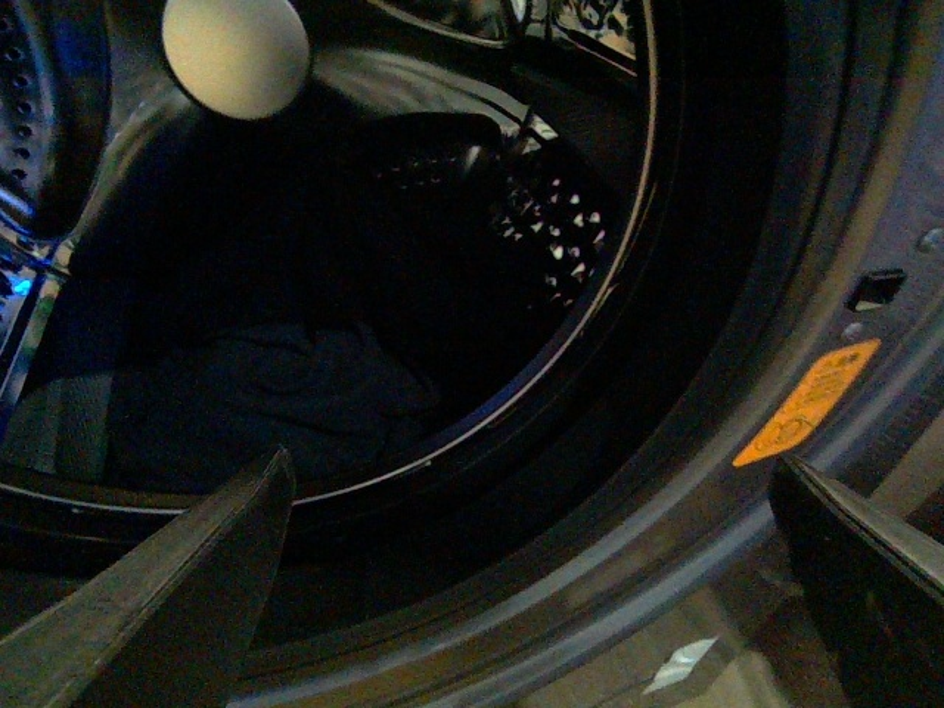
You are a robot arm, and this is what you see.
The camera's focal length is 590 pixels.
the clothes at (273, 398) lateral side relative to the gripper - left
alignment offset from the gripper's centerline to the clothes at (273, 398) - left by 5.2 in, down by 5.3 in
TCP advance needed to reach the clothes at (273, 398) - 8.9 in
